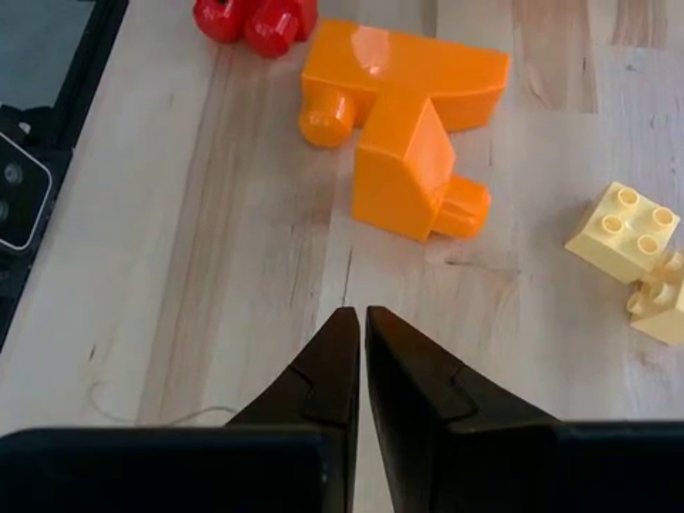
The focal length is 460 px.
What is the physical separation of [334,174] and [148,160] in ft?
0.32

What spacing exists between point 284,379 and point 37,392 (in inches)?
7.18

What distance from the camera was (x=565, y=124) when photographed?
0.24 meters

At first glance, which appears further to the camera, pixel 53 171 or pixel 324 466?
pixel 53 171

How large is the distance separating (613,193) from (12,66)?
0.33 meters

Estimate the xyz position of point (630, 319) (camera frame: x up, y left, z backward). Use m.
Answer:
(-0.028, -0.127, -0.208)

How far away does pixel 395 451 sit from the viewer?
0.271 ft

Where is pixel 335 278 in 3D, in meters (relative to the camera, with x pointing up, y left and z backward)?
(-0.010, 0.003, -0.216)

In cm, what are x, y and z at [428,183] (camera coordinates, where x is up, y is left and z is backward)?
(2.9, -3.4, -18.4)

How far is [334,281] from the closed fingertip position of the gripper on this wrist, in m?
0.11

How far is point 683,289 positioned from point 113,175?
260 millimetres

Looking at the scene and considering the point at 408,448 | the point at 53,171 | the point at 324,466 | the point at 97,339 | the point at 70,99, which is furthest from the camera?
the point at 70,99

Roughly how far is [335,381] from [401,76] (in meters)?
0.18

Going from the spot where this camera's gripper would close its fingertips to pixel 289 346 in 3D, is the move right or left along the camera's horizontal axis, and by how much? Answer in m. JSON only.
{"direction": "left", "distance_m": 0.030}

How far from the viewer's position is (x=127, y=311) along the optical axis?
8.26 inches

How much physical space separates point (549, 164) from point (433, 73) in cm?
7.5

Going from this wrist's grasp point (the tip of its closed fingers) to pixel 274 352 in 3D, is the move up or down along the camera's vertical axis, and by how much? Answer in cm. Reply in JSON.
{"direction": "down", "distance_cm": 2.5}

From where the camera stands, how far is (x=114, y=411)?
195mm

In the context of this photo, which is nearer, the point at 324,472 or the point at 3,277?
the point at 324,472

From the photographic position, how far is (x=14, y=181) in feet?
0.65

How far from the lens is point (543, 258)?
219 millimetres

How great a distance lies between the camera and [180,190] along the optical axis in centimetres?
23.2

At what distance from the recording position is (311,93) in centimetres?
22.1

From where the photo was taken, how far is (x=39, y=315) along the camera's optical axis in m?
0.21

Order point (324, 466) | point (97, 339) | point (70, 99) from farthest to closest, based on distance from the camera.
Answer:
point (70, 99) → point (97, 339) → point (324, 466)

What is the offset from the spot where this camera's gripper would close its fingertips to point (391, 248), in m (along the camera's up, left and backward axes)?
(0.021, -0.016, -0.111)

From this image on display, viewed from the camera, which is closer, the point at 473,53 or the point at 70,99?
the point at 473,53
